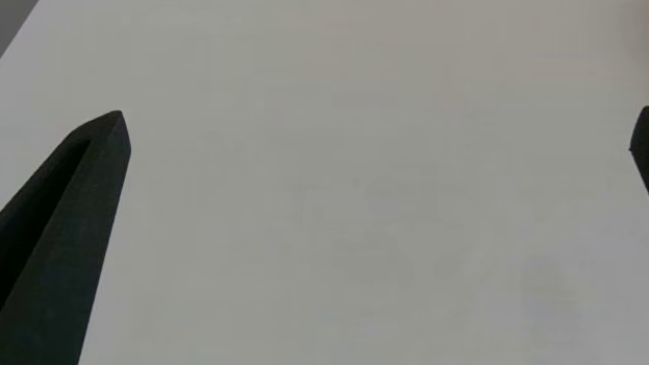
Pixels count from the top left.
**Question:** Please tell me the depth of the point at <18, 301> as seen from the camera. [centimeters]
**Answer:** about 8.0 centimetres

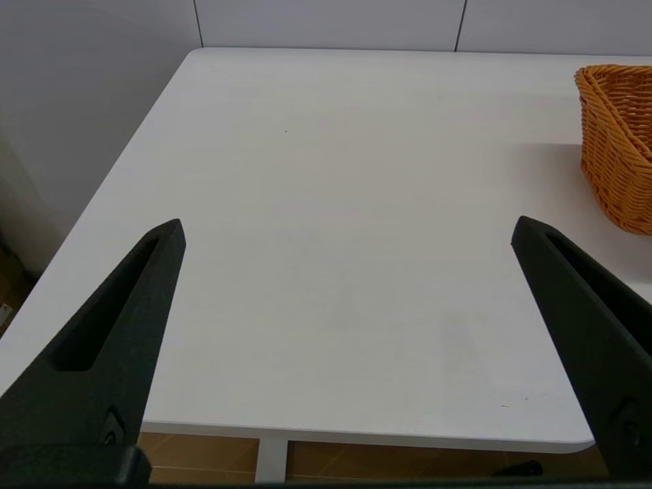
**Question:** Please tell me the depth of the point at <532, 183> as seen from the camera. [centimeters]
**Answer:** about 44.4 centimetres

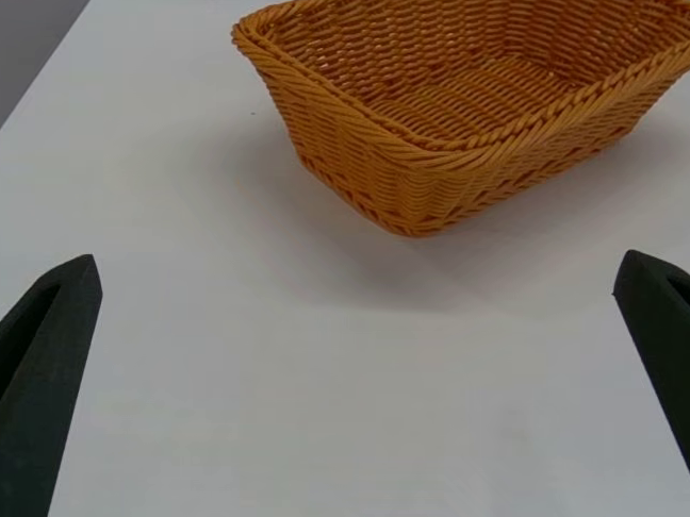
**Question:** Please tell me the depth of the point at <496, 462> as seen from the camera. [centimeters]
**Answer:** about 30.7 centimetres

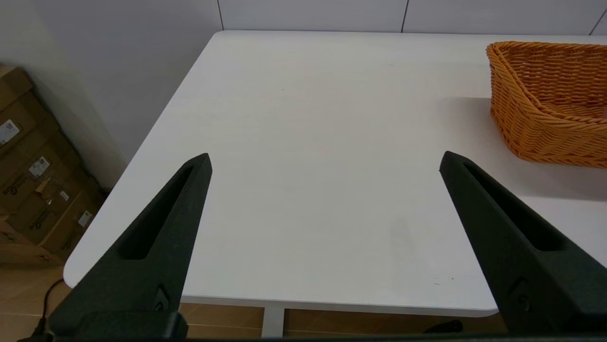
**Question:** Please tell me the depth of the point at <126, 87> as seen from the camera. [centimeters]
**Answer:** about 75.8 centimetres

